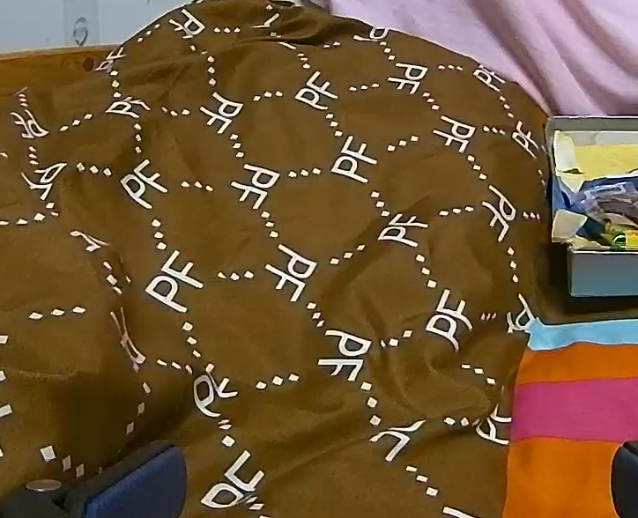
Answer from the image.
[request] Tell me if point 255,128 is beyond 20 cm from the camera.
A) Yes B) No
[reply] A) Yes
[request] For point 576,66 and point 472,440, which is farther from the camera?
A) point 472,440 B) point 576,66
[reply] B) point 576,66
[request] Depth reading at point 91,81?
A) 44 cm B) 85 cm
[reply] A) 44 cm
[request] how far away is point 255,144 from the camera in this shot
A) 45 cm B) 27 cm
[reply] A) 45 cm
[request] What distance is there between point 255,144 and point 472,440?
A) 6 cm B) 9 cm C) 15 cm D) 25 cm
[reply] D) 25 cm
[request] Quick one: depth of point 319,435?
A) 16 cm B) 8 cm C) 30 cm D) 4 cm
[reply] C) 30 cm
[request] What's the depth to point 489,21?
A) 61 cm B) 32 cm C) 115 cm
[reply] A) 61 cm
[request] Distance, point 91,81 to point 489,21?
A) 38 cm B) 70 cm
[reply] A) 38 cm
